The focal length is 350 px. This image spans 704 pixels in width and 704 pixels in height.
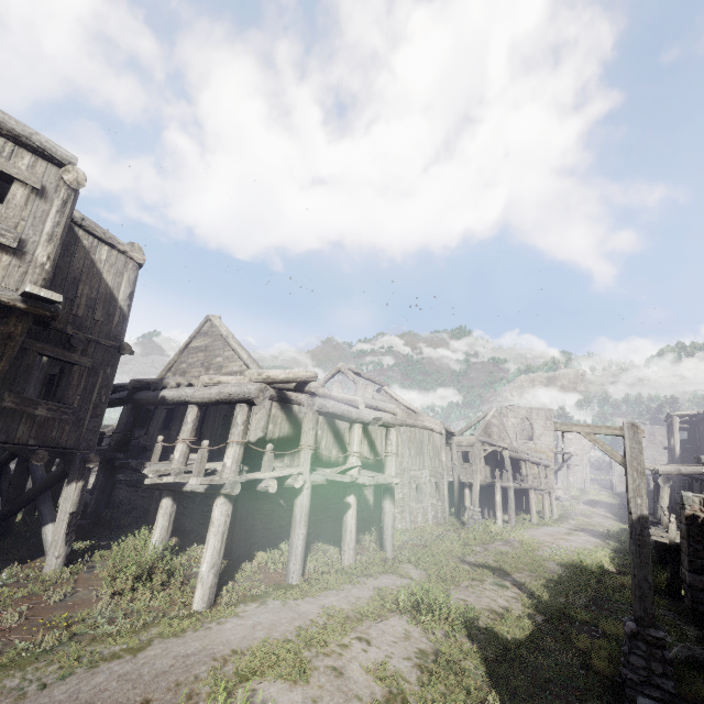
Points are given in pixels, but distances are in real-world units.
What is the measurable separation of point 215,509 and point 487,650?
20.5ft

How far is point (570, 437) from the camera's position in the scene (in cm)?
6178

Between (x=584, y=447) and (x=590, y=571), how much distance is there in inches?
2232

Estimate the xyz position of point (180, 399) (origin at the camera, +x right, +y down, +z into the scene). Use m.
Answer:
(-5.22, 1.46, 10.75)

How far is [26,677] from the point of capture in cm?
486

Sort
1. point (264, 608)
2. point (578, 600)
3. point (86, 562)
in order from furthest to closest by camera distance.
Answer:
point (578, 600) > point (86, 562) > point (264, 608)

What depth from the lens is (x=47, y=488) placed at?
9242 millimetres

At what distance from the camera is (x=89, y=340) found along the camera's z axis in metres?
8.84

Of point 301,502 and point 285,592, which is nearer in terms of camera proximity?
point 285,592

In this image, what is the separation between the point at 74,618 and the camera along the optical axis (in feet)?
21.4

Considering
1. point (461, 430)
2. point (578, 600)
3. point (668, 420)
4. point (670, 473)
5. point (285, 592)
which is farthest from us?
point (668, 420)

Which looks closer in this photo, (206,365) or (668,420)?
(206,365)

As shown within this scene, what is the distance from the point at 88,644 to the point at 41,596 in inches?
99.5

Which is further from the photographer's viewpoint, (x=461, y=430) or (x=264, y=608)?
(x=461, y=430)

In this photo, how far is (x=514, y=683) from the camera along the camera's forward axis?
593 centimetres

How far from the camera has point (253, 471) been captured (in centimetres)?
1079

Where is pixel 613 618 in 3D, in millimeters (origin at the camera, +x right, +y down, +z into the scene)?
(7178, 7329, 9672)

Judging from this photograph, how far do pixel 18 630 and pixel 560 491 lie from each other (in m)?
52.2

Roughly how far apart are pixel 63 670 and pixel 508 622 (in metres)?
8.41

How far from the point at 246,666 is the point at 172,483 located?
200 inches

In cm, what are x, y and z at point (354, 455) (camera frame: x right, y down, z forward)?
(9, 347, 1177)

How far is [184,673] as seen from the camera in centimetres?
510

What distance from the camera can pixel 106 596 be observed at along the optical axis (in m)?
7.38
